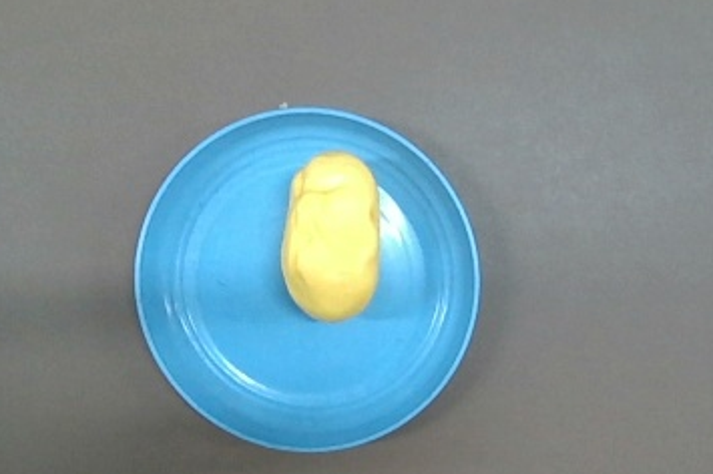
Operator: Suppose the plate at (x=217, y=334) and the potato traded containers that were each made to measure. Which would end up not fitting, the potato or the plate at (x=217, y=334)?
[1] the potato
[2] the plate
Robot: 2
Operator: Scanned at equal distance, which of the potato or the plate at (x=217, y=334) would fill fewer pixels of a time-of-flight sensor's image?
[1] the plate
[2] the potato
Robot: 2
